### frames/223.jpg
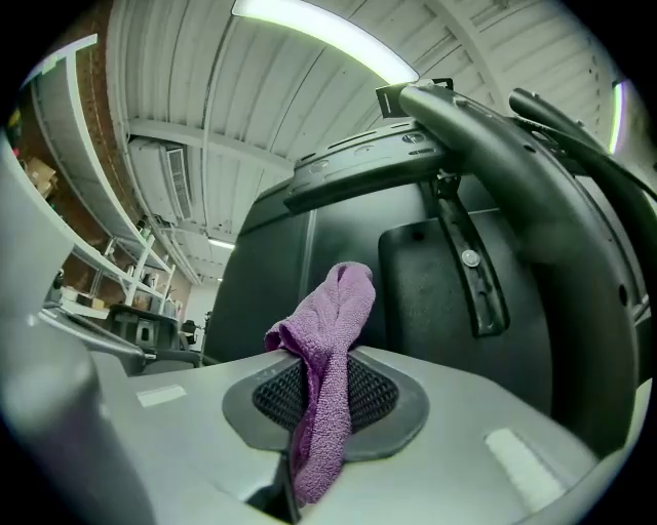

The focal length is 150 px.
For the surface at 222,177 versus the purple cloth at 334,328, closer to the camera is the purple cloth at 334,328.
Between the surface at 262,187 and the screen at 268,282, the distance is 205.5 cm.
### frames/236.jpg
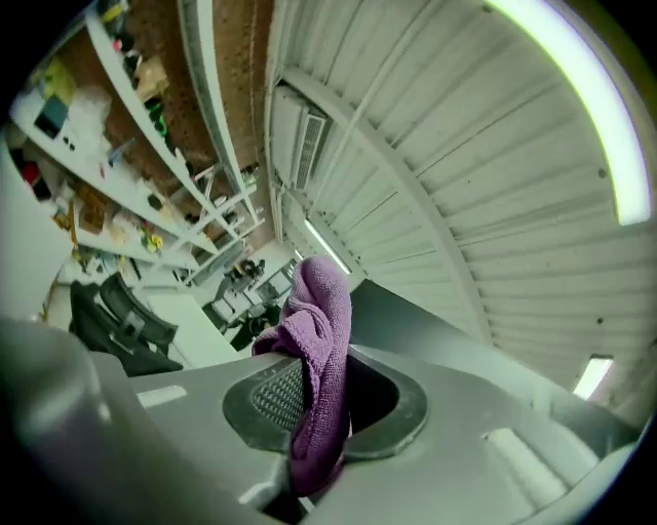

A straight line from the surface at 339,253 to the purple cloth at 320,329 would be 286.9 cm long.
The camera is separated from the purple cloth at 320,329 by 9.3 cm.
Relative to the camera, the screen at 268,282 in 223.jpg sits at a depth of 25.5 cm.
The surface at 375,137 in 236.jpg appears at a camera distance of 100.2 cm.
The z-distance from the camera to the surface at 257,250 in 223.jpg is 31.5 cm.
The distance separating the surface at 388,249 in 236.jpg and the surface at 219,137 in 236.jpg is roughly 219.7 cm.
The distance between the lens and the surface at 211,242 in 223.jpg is 227.0 cm.
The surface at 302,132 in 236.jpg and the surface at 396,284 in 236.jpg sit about 245.6 cm from each other.
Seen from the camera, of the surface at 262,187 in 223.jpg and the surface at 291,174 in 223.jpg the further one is the surface at 262,187 in 223.jpg.
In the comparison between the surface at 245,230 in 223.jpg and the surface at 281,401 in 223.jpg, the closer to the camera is the surface at 281,401 in 223.jpg.
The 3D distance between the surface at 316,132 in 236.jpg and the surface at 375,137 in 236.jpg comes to 62.5 cm.
